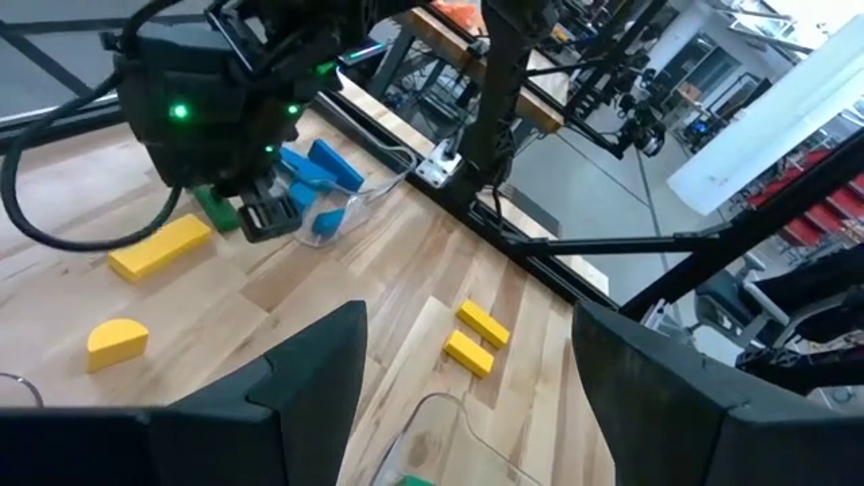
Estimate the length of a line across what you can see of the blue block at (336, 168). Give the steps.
Actual size ≈ 8.8 cm
Endpoints: (312, 145), (358, 189)
Apparent size = √((358 - 312)² + (189 - 145)²) = 64 px
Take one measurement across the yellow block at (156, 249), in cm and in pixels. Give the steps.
Actual size ≈ 8.9 cm
Endpoints: (115, 270), (205, 225)
Apparent size = √((205 - 115)² + (270 - 225)²) = 101 px
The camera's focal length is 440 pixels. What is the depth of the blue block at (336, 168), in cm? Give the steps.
Distance = focal length × actual size / apparent size = 440 × 8.8 / 64 = 60.5 cm
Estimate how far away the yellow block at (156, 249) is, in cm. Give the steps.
Distance = focal length × actual size / apparent size = 440 × 8.9 / 101 = 38.8 cm
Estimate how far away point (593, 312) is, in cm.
9.6
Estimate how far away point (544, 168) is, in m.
3.595
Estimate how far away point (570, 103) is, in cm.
191.8
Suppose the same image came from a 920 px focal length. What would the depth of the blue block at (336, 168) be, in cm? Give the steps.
Distance = focal length × actual size / apparent size = 920 × 8.8 / 64 = 126.5 cm
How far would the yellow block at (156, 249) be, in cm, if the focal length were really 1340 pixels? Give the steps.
Distance = focal length × actual size / apparent size = 1340 × 8.9 / 101 = 118.1 cm
